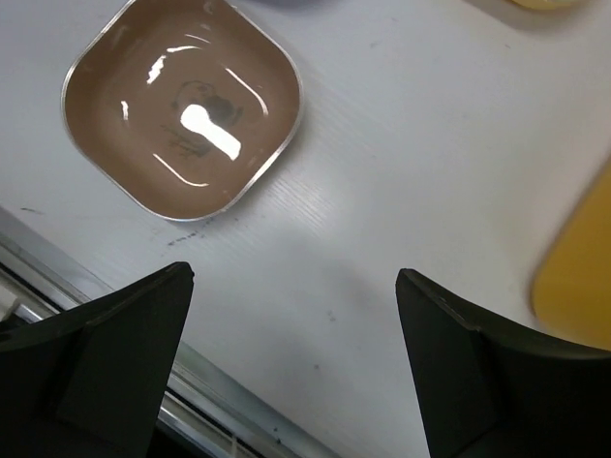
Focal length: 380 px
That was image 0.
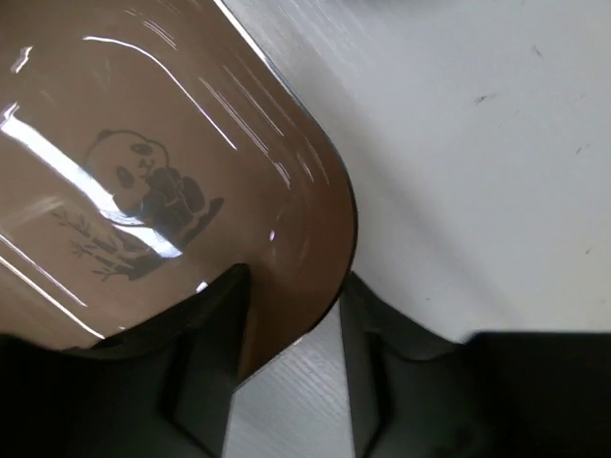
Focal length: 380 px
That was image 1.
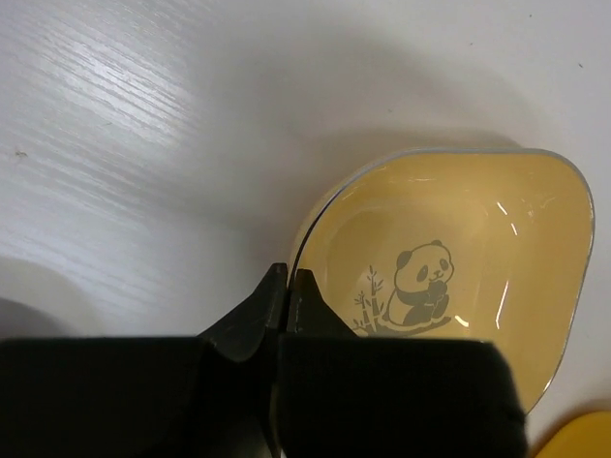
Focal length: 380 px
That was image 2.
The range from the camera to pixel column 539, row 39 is 6.3 inches.
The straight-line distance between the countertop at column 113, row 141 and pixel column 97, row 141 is 0.2 inches.
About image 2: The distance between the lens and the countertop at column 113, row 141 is 5.5 inches.
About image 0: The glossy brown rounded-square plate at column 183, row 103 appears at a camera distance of 11.3 inches.
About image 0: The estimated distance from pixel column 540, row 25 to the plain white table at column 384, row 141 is 6.1 inches.
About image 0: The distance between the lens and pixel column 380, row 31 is 11.6 inches.
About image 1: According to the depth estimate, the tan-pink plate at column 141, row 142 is 5.1 inches from the camera.
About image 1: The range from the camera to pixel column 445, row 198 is 6.1 inches.
